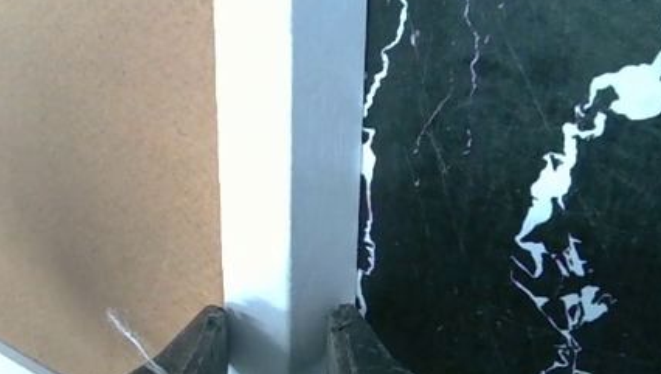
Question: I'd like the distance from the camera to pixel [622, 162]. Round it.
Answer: around 12 cm

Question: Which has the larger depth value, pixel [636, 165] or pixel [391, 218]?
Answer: pixel [391, 218]

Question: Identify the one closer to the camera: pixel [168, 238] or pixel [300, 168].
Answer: pixel [300, 168]

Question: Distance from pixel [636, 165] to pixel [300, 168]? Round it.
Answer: around 6 cm

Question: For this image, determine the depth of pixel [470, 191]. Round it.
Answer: around 13 cm

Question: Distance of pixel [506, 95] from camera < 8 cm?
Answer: no

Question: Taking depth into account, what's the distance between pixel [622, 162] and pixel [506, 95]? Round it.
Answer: around 2 cm

